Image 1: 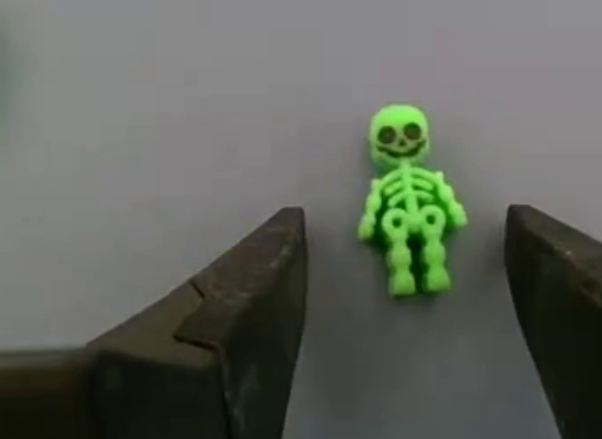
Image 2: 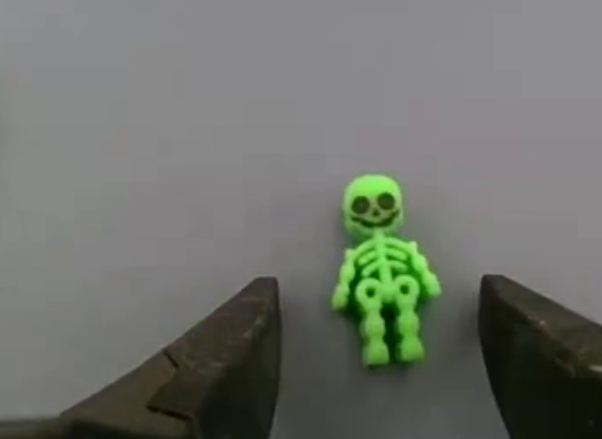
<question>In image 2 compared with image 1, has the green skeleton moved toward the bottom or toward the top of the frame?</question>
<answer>Toward the bottom</answer>
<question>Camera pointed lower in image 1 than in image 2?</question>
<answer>Yes</answer>
